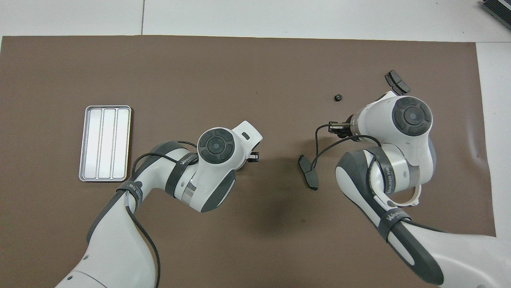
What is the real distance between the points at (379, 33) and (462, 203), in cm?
61.3
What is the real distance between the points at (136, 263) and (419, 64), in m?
1.00
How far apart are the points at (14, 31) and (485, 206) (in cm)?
165.1
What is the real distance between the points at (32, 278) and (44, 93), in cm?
57.1
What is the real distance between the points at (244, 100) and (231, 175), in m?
0.39
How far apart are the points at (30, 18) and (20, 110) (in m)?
0.33
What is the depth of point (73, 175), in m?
0.85
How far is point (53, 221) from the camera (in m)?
0.83
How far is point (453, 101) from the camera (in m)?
0.90
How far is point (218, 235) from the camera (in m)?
0.85
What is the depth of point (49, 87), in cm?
90.1
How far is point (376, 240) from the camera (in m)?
0.84
